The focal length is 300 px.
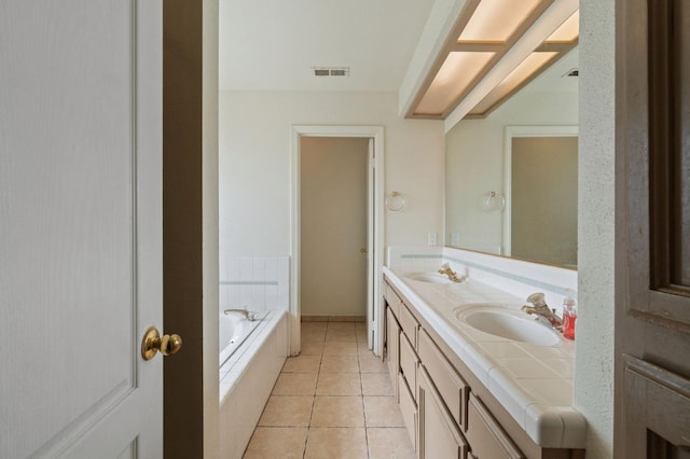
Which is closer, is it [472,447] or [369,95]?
[472,447]

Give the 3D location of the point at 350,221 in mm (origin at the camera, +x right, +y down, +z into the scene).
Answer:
(79, -108, 4055)

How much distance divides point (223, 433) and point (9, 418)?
1.19 m

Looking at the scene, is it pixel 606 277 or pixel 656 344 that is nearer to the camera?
pixel 656 344

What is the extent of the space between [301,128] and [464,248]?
1828 mm

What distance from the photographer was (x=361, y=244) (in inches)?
160

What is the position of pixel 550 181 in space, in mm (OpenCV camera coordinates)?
(979, -229, 1452)

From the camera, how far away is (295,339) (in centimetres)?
294

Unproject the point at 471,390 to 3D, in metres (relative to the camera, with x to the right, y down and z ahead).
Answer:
(0.37, 0.47, 0.88)

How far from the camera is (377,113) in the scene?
292 centimetres

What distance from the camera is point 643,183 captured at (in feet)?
1.32

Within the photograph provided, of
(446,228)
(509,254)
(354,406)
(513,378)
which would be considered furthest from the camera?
(446,228)

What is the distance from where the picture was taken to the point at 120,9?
2.04 ft

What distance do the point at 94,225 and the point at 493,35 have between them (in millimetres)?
1928

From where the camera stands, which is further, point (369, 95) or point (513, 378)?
point (369, 95)

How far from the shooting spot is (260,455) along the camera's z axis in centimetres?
167

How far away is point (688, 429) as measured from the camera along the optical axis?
13.7 inches

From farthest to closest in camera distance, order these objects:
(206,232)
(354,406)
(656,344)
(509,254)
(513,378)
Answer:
(354,406), (509,254), (206,232), (513,378), (656,344)

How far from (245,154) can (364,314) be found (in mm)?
2450

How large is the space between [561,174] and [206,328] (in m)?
1.60

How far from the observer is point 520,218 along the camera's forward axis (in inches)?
66.6

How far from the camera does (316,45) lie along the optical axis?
2.24 meters

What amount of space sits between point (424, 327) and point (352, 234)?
2.72 m
